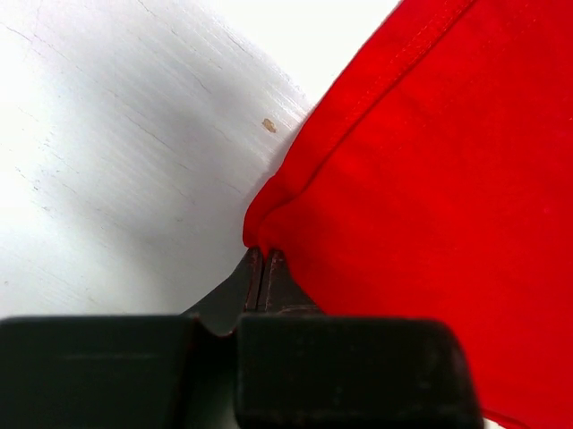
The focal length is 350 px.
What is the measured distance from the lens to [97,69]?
0.123m

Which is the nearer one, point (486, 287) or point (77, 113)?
point (77, 113)

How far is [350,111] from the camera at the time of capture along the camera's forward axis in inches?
4.99

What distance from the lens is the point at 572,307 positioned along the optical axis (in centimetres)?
16.4

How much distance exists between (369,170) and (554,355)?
0.140 metres

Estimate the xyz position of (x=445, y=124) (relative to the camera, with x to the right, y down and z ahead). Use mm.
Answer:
(61, -34, 128)

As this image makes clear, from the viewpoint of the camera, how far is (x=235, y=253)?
0.155 metres

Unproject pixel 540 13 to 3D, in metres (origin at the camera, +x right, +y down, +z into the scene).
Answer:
(0.085, -0.066, 0.113)

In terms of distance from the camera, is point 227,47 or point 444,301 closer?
point 227,47

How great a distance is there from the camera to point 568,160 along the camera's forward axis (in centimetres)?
13.4

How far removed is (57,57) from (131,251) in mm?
79

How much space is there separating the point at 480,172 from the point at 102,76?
0.146 metres

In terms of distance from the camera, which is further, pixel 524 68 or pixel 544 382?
pixel 544 382

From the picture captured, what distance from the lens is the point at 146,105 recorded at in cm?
12.9

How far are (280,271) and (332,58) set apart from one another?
7.6 cm

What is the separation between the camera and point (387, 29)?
0.381 ft

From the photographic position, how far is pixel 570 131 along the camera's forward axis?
0.129 metres

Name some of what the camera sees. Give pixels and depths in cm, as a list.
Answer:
- red cloth [430, 179]: 13.7 cm
